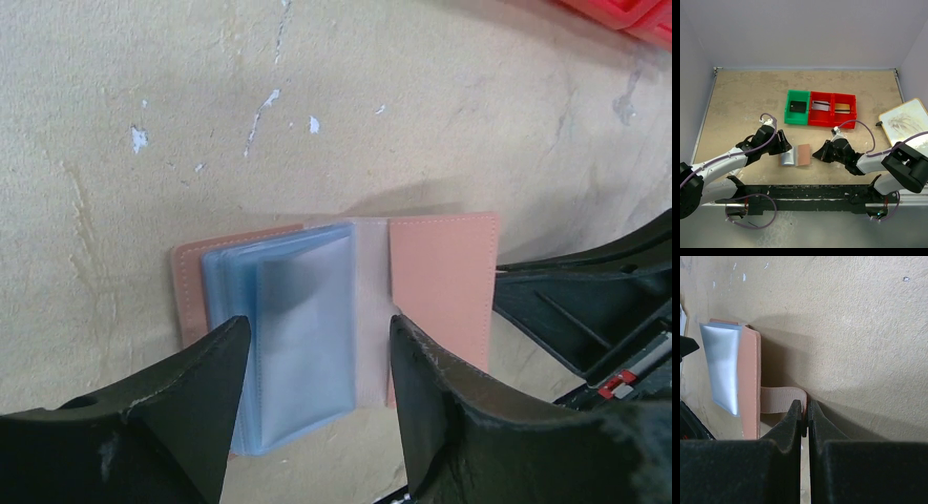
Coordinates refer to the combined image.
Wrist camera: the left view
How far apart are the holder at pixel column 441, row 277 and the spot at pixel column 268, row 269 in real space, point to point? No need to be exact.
9 centimeters
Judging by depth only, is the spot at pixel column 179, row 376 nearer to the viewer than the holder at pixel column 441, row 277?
yes
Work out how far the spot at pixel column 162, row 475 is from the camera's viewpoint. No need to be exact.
7 centimeters
